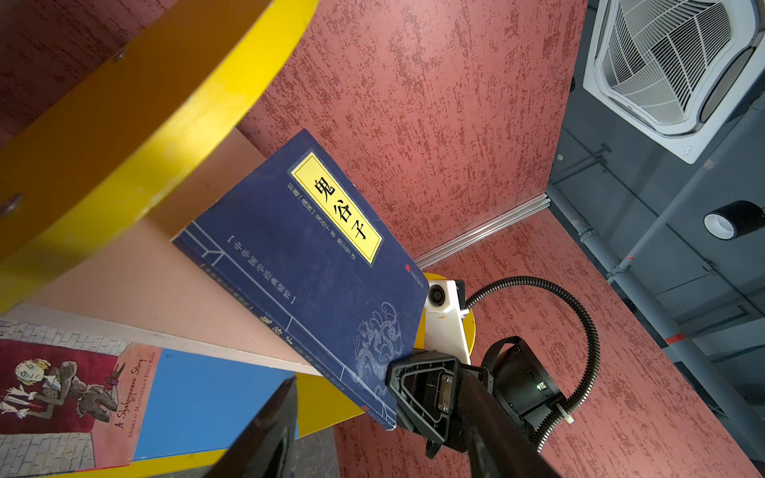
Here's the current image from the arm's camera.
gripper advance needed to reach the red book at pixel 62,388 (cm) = 11.7
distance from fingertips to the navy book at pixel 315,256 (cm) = 10.4
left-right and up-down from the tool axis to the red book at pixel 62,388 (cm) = left by 31.1, then down by 15.6
